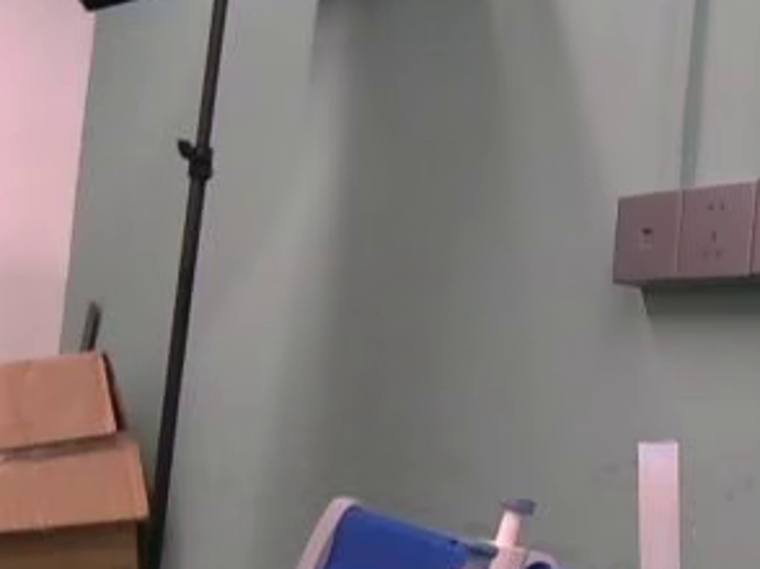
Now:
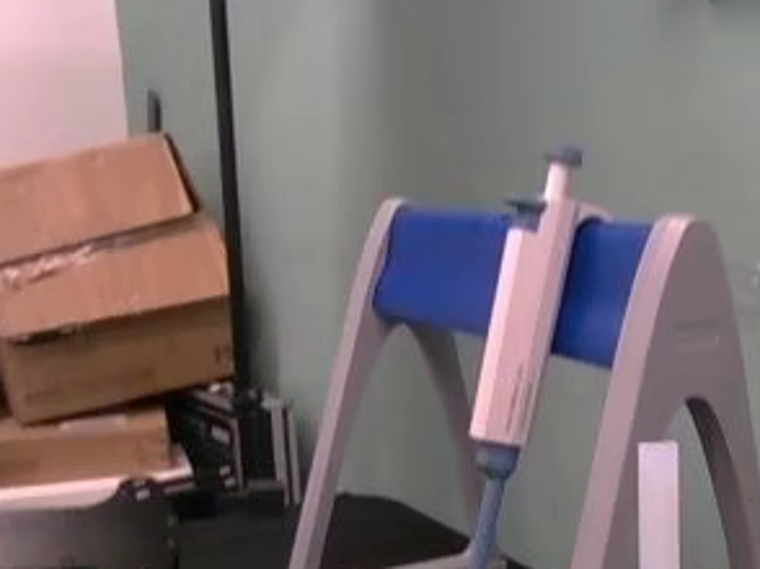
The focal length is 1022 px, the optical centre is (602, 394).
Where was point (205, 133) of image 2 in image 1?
[145, 358]
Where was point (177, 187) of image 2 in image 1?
[105, 406]
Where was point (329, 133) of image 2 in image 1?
[270, 377]
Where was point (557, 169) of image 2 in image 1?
[510, 517]
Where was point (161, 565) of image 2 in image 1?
out of view
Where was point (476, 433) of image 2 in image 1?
out of view
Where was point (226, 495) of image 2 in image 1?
out of view
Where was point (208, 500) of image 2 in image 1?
out of view
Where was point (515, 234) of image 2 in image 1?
out of view
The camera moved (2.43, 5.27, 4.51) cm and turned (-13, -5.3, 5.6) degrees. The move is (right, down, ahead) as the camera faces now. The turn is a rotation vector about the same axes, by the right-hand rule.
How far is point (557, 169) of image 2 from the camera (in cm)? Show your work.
In image 1: (510, 517)
Lens distortion: small
With the camera's turn undone = (510, 517) rotated by (13, 5.3, -5.6) degrees = (606, 288)
Shift in y = 288 - 169 = 119 px
Pixels from centre = 288 - 394 = -106 px
Depth = (focal length * move down - pixels from centre * move ahead) / shift = (1022 * 5.27 - (-106) * 4.51) / 119 = (5385.94 - (-478.06)) / 119 = 5864 / 119 = 49.3 cm
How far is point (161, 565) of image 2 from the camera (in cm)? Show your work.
In image 1: out of view, so can't triangulate
Depth by eye ~ 44.0 cm
